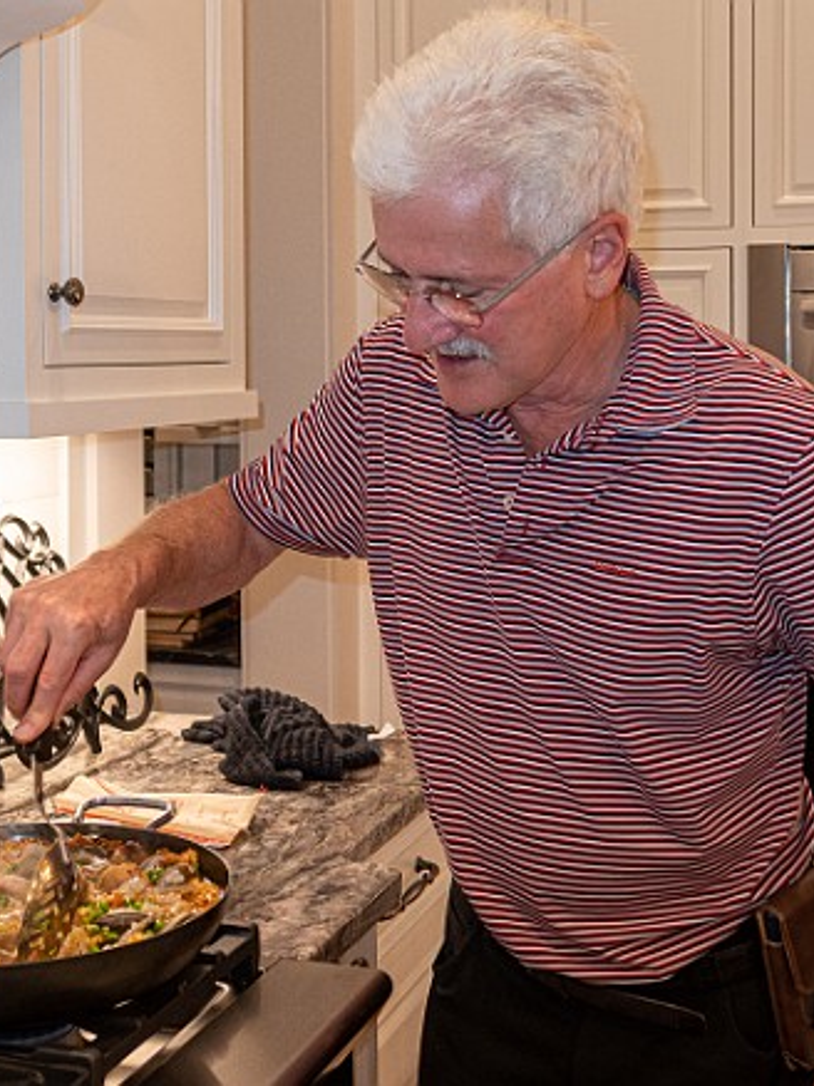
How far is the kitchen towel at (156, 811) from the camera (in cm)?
221.3
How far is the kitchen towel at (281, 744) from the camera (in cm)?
250.2
